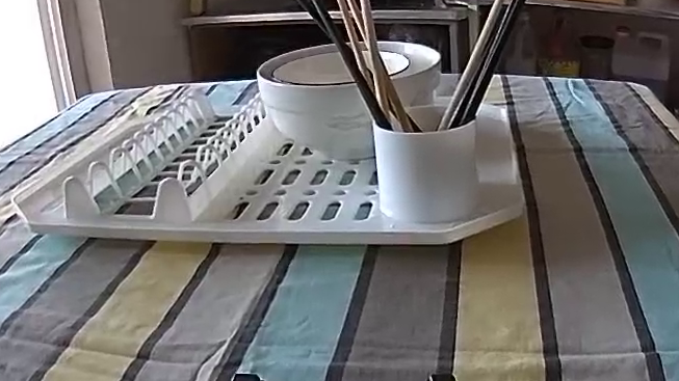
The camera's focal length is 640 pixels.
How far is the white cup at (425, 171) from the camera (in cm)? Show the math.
Real size ≈ 6.3 cm
Opposite edges: (377, 175), (477, 167)
Apparent size = sqrt((477 - 377)^2 + (175 - 167)^2) = 100 px
Depth = focal length * real size / apparent size = 640 * 6.3 / 100 = 40.3 cm
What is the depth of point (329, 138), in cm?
50.0
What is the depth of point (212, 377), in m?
0.301
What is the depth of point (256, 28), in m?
1.665
